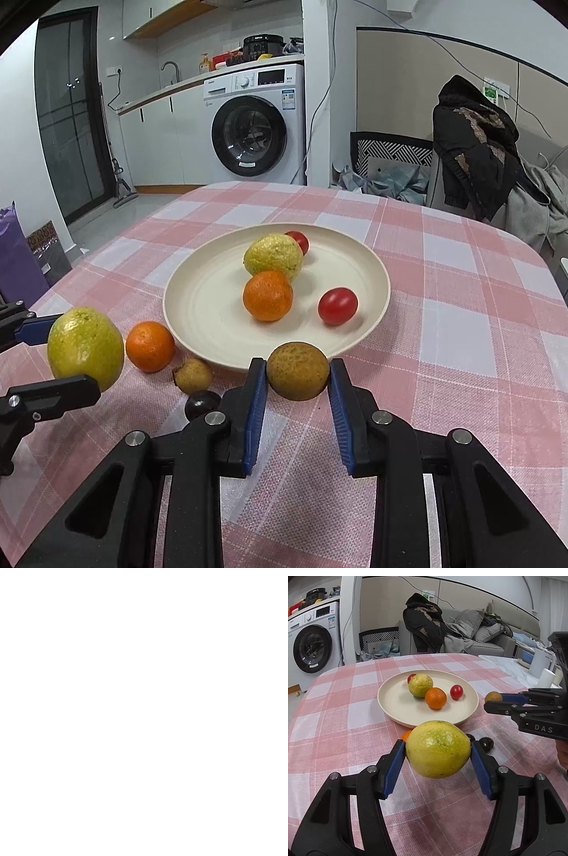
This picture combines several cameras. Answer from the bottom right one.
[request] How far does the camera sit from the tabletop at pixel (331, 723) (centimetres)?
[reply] 20 centimetres.
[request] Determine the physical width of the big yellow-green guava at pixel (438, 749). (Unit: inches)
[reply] 2 inches.
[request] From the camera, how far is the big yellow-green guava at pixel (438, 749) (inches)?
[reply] 4 inches.
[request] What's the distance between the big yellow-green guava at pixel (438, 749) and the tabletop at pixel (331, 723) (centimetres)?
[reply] 23 centimetres.
